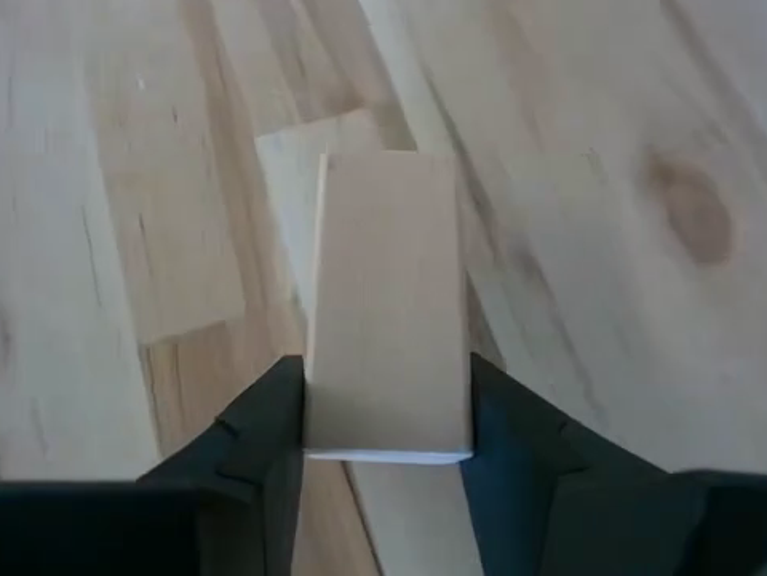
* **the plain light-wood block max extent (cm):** 6
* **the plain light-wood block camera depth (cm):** 9
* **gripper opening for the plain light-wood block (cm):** 3
